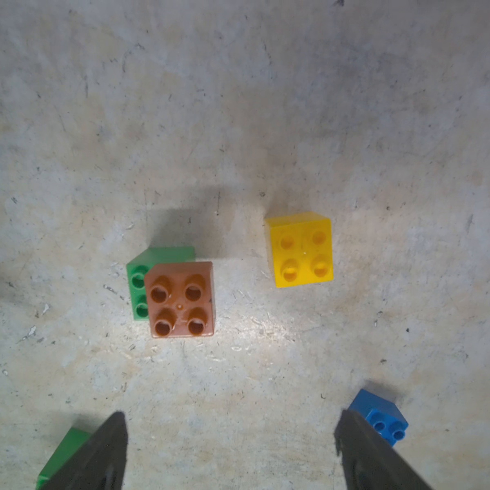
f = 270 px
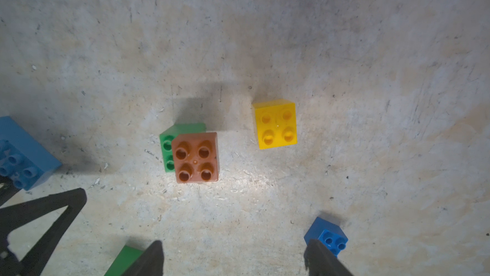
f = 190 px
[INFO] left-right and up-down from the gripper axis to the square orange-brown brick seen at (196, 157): 3.1cm left and 1.5cm up
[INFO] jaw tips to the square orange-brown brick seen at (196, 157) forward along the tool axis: 5.3cm
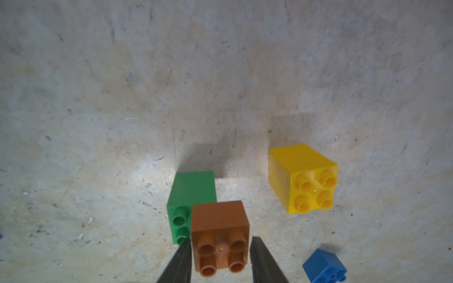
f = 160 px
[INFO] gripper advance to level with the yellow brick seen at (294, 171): 2.3cm
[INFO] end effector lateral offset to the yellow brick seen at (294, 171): 4.4cm right
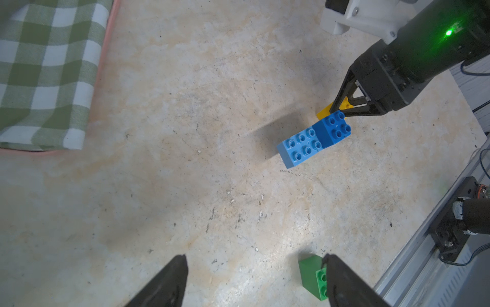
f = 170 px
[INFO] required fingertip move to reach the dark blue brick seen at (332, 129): 9.8cm right, 2.7cm up and 13.3cm forward
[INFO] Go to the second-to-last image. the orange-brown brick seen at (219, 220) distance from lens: 8.8cm
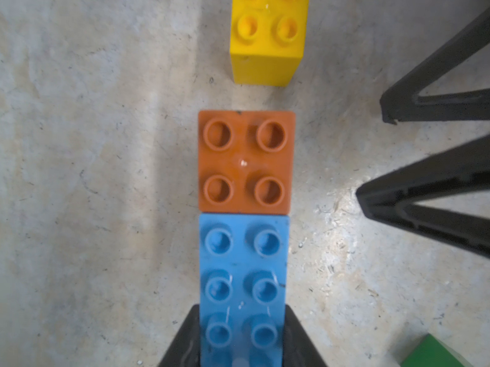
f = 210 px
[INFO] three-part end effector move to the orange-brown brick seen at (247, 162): 0.4cm right, 6.7cm up and 0.2cm back
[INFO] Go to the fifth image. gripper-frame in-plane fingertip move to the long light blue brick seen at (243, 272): 0.3cm right and 3.5cm up
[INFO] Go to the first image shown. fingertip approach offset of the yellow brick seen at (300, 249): 7.0cm
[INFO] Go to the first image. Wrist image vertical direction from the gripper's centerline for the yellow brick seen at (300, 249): Up
